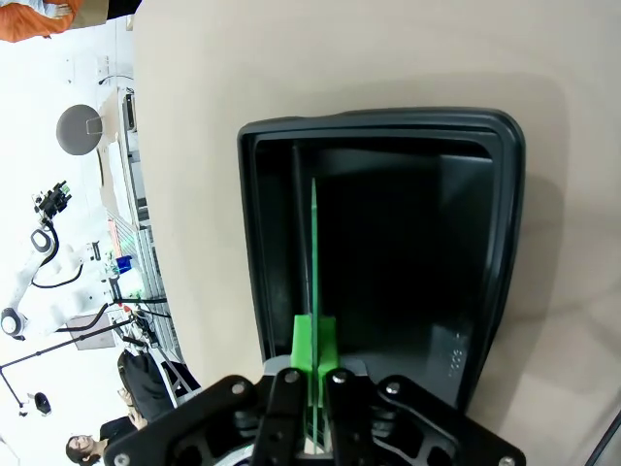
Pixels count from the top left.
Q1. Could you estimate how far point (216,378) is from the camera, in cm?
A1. 43.7

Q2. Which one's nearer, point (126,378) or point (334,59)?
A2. point (334,59)

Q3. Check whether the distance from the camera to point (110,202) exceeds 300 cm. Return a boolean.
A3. False

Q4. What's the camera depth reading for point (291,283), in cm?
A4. 20.9

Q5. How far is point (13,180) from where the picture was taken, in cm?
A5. 195.7

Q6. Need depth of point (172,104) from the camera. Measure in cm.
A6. 32.0

